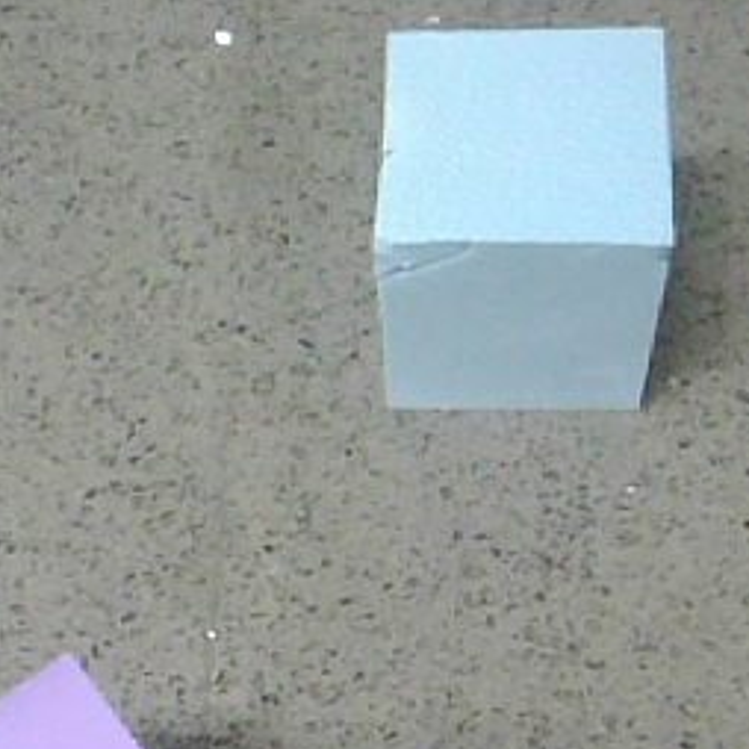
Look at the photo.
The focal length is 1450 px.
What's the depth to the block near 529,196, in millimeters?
298 mm.
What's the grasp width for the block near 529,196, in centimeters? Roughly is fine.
6 cm.
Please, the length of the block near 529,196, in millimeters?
83 mm.
